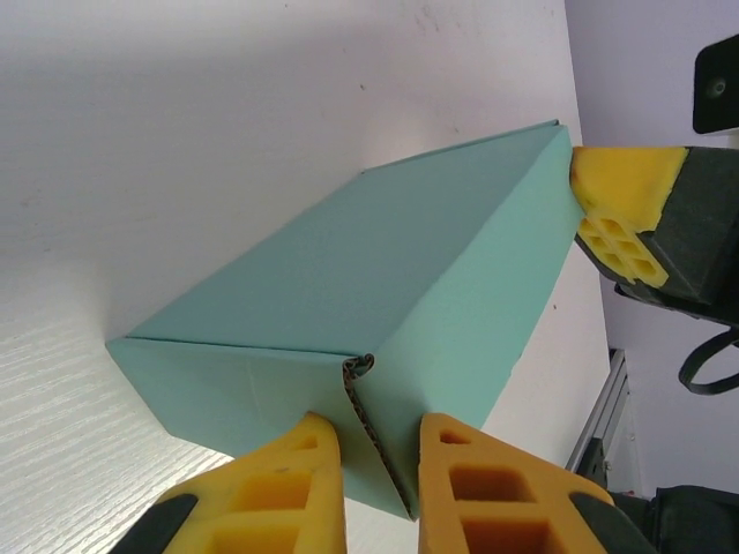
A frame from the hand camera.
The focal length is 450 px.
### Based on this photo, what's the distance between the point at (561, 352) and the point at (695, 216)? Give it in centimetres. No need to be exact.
About 35 centimetres

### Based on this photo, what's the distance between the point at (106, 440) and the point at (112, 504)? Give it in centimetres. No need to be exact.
About 2 centimetres

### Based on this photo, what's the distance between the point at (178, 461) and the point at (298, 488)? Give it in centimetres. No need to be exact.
About 10 centimetres

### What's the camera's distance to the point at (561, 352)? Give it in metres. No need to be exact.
About 0.47 metres

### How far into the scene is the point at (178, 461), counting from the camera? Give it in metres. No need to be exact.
About 0.15 metres

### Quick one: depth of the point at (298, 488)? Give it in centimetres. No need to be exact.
About 7 centimetres

